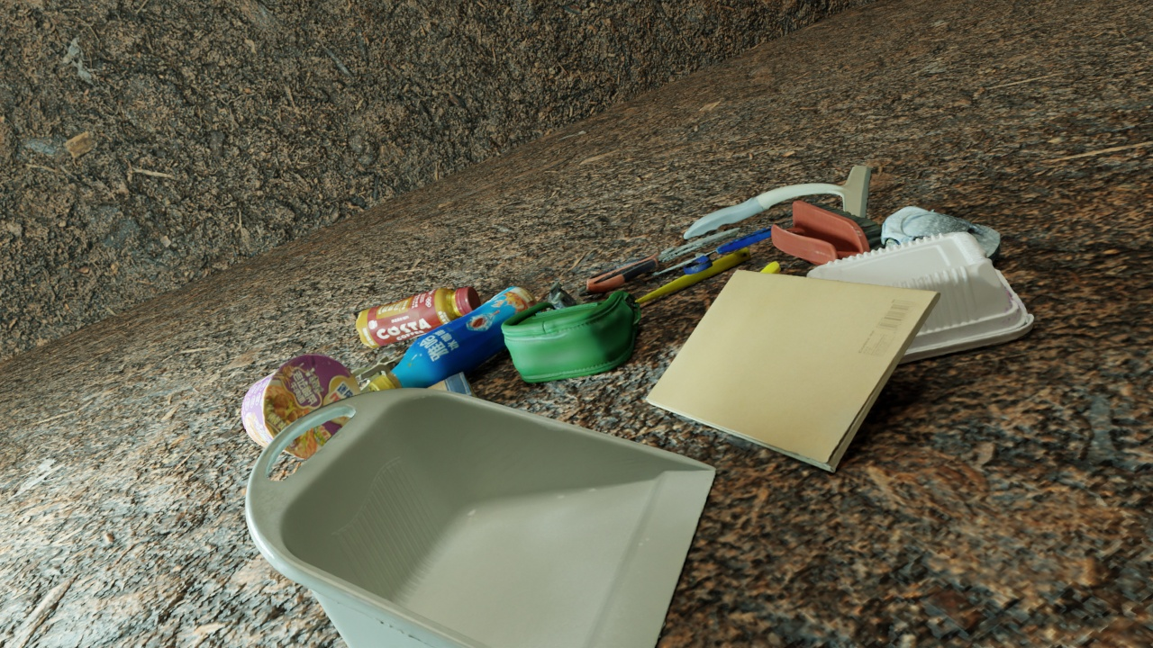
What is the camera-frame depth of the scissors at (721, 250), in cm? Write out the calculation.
Edges: (652, 276), (769, 227)
Real size across the line of sight ≈ 15.0 cm
Size in the image = √((769 - 652)² + (276 - 227)²) = 127 px
Focal length ≈ 830 px
Distance from the camera = focal length · real size / size in the image = 830 · 15.0 / 127 = 98.0 cm
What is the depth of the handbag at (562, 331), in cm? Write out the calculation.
Edges: (503, 337), (640, 317)
Real size across the line of sight ≈ 14.6 cm
Size in the image = √((640 - 503)² + (337 - 317)²) = 138 px
Distance from the camera = focal length · real size / size in the image = 830 · 14.6 / 138 = 87.8 cm
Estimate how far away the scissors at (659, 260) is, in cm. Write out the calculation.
Edges: (586, 289), (739, 231)
Real size across the line of sight ≈ 20.2 cm
Size in the image = √((739 - 586)² + (289 - 231)²) = 164 px
Distance from the camera = focal length · real size / size in the image = 830 · 20.2 / 164 = 102.2 cm
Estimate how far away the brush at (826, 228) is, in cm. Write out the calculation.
Edges: (772, 225), (867, 251)
Real size across the line of sight ≈ 10.2 cm
Size in the image = √((867 - 772)² + (251 - 225)²) = 98 px
Distance from the camera = focal length · real size / size in the image = 830 · 10.2 / 98 = 86.4 cm
